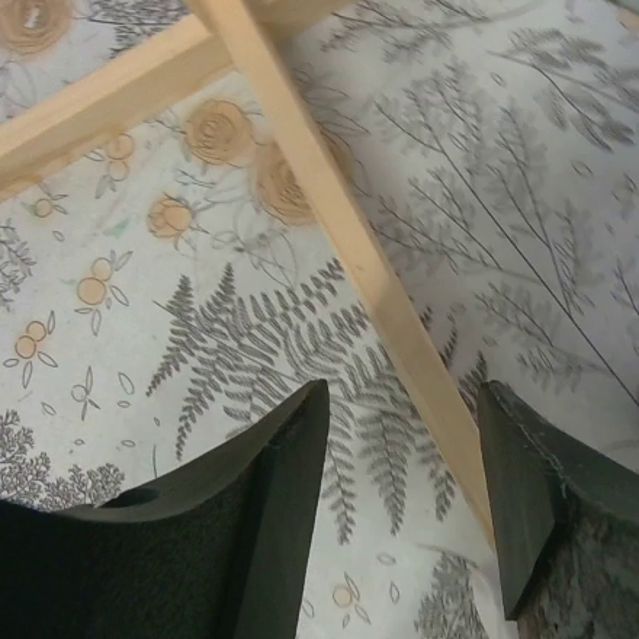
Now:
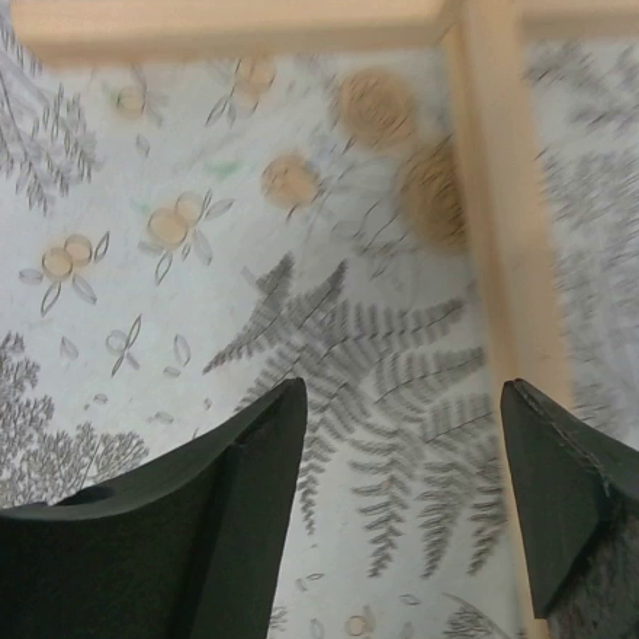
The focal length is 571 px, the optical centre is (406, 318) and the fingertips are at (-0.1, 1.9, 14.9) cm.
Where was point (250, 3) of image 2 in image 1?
[78, 94]
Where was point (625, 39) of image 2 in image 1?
out of view
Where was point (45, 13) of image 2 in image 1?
out of view
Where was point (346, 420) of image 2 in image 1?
[272, 400]
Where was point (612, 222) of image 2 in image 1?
[461, 132]
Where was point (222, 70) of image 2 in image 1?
[97, 157]
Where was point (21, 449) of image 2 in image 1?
[35, 500]
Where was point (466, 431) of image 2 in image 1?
[385, 377]
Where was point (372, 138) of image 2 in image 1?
[220, 156]
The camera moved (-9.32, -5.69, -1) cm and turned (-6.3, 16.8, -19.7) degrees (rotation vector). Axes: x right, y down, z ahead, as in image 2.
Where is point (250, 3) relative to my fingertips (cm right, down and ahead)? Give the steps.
Match in image 1: (78, 94)
Lens distortion: small
Corrected for the turn = (78, 94) rotated by (6.3, -16.8, 19.7) degrees = (-81, -213)
Disparity in x = -81 − 250 = -331 px
Pixels from centre = -81 − 406 = -487 px
Depth = (focal length × move right − pixels from centre × move ahead) / disparity = (571 × (-9.32) − (-487) × (-1)) / (-331) = (-5321.72 − 487) / (-331) = -5808.72 / (-331) = 17.5 cm
Right of the camera ≈ -4.9 cm
Down from the camera ≈ -9.8 cm
Offset = (right, down, depth) − fingertips = (-4.9, -9.8, 17.5) − (-0.1, 1.9, 14.9) = (-4.8, -11.7, 2.6) cm
Is that point where the fingertips would close? no
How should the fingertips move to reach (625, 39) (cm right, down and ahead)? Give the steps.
Match in image 1: out of view, so can't triangulate
Depth by eye ≈ 21.7 cm
Right of the camera = (x − centre x) × depth / focal length = (625 − 406) × 21.7 / 571 = 8.3 cm
Down from the camera = (y − centre y) × depth / focal length = (39 − 318) × 21.7 / 571 = -10.6 cm
Offset = (right, down, depth) − fingertips = (8.3, -10.6, 21.7) − (-0.1, 1.9, 14.9) = (8.4, -12.5, 6.8) cm
Is that point where the fingertips would close? no
